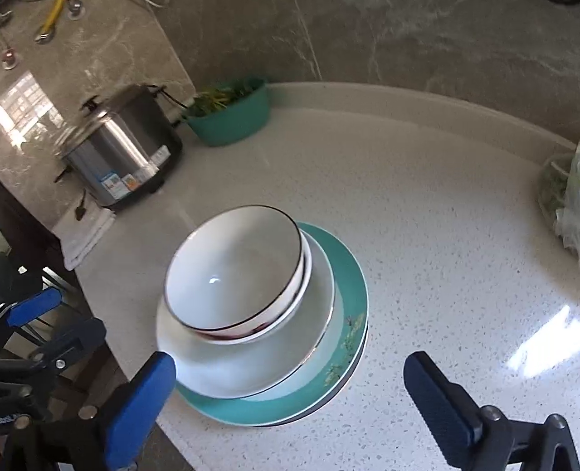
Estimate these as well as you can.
Operator: Camera-to-surface at <290, 332> range?
a: 11.9 inches
b: 7.1 inches
Robot: b
Operator: Camera-to-surface at <229, 297> range?
a: 8.0 inches
b: 4.7 inches
Robot: a
Operator: Camera-to-surface at <200, 421> range?
a: 4.9 inches
b: 2.9 inches
c: 8.3 inches
d: 1.7 inches
Robot: c
Operator: Camera-to-surface at <185, 406> range?
a: 8.8 inches
b: 5.9 inches
Robot: a
Operator: Camera-to-surface at <154, 302> range?
a: 55.9 inches
b: 12.8 inches
c: 26.7 inches
Robot: b
